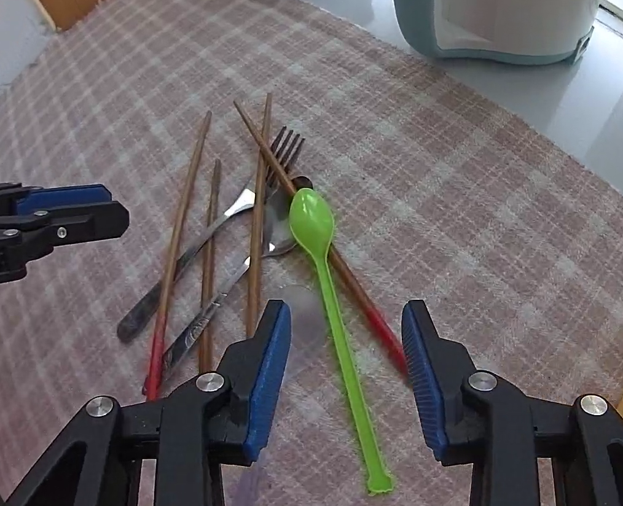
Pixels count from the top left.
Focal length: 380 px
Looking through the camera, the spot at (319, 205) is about 20.8 cm away.
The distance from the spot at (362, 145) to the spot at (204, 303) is 14.1 cm.
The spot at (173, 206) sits 25.4 cm from the camera.
